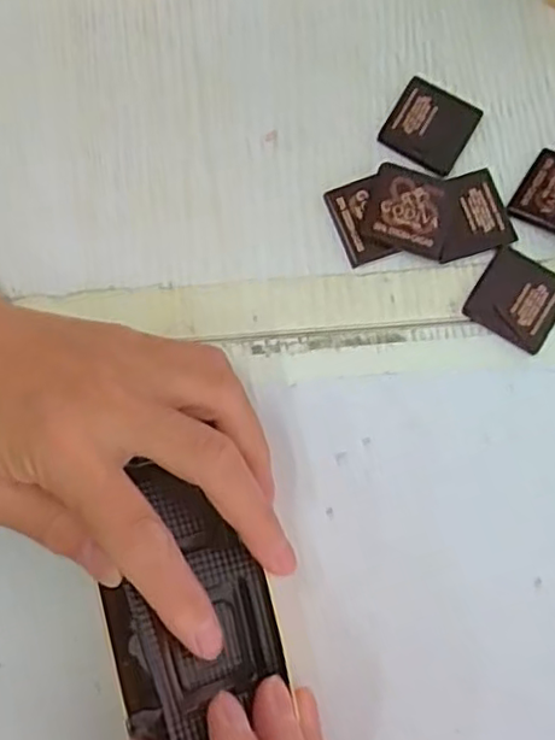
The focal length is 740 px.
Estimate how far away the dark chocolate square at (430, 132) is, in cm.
31.5
